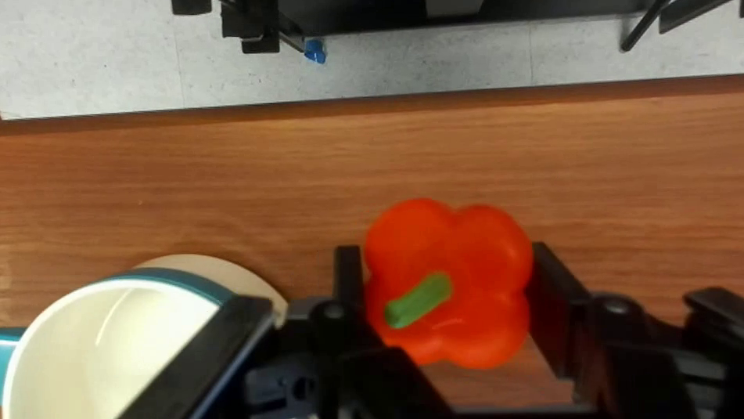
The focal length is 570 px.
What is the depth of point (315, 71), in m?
0.986
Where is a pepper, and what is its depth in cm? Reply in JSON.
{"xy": [447, 256], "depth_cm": 15.5}
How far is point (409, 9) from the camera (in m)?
0.906
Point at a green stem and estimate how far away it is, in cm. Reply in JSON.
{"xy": [408, 307], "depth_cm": 14.1}
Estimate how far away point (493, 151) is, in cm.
26.1
